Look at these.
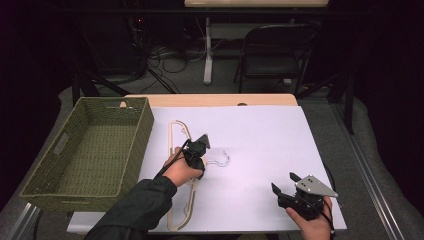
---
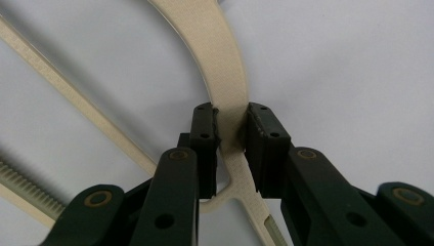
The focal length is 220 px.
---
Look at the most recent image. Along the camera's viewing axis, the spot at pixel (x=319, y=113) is 4.6 inches out.
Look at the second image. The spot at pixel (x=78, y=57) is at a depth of 3.7 inches.
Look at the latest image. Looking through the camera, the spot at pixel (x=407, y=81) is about 4.7 inches away.
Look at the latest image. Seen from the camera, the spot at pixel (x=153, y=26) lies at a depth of 3.7 inches.
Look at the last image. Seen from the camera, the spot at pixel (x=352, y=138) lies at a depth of 4.9 inches.
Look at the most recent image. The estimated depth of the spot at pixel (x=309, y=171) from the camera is 2.5 inches.
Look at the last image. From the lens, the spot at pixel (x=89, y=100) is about 3.9 inches away.
